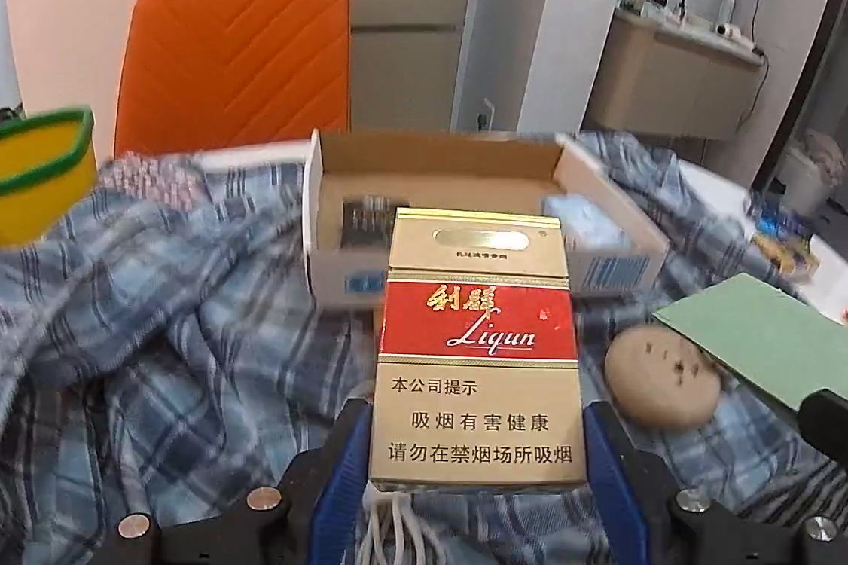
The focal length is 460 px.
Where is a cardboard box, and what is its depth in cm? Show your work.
Pixel: (477, 377)
Edges: (380, 347), (576, 349)
Apparent size = sqrt((576 - 380)**2 + (349 - 347)**2) = 196 px
Real size ~ 5.5 cm
Distance from the camera = focal length * real size / apparent size = 460 * 5.5 / 196 = 12.9 cm
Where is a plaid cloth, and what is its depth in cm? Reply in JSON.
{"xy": [150, 357], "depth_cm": 21.4}
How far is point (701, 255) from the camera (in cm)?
37.6
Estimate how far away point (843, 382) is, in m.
0.132
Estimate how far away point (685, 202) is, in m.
0.422
